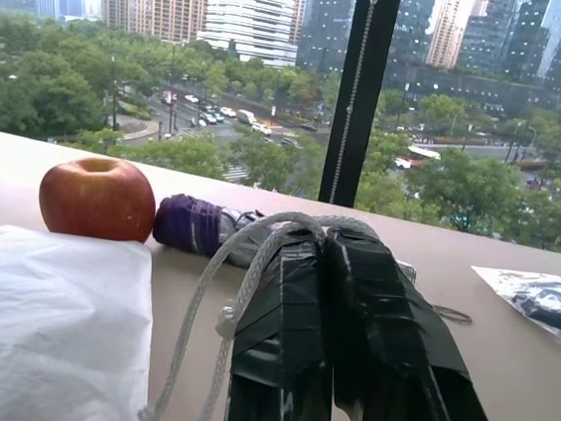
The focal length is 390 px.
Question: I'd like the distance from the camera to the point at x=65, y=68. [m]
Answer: 1.059 metres

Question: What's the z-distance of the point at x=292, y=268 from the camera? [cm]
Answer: 7.4 centimetres

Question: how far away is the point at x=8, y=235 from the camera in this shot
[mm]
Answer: 259 millimetres

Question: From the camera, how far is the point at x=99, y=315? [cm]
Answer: 19.6 centimetres

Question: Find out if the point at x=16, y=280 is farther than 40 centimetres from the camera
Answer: Nope

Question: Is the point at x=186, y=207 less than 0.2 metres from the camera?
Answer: Nope

